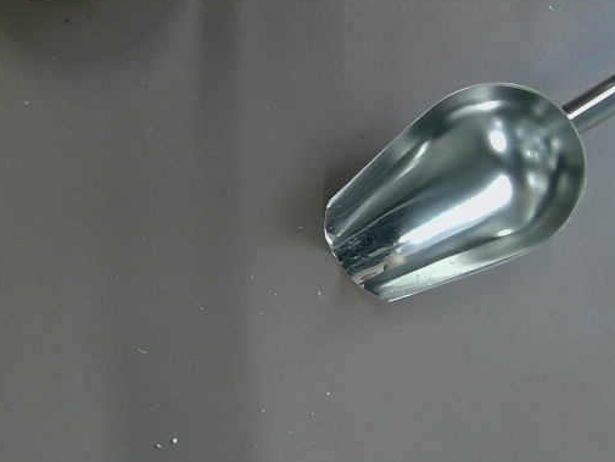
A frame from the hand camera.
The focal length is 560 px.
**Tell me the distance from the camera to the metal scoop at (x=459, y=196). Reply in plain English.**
Its depth is about 0.325 m.

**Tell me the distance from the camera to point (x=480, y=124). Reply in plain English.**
Its depth is about 0.320 m.

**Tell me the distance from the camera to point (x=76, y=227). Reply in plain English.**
Its depth is about 0.351 m.

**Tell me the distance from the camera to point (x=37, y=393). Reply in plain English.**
Its depth is about 0.355 m.

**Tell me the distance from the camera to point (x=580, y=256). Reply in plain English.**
Its depth is about 0.355 m.

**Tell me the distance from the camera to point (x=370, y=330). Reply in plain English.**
Its depth is about 0.355 m.

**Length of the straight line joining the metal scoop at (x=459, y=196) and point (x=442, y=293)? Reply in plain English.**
It comes to 0.065 m.

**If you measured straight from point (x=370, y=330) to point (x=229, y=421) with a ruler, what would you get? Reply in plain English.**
They're about 0.106 m apart.

